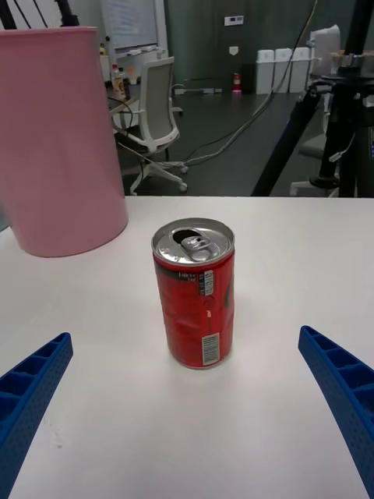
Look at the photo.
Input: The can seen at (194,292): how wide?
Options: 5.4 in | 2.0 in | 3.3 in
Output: 2.0 in
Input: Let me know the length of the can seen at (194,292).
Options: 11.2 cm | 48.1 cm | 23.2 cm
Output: 11.2 cm
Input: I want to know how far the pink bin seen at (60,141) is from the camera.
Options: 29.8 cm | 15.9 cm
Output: 29.8 cm
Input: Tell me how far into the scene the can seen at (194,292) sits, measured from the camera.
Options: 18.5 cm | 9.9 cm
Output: 18.5 cm
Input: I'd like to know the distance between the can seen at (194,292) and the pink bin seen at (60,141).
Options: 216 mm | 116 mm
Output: 216 mm
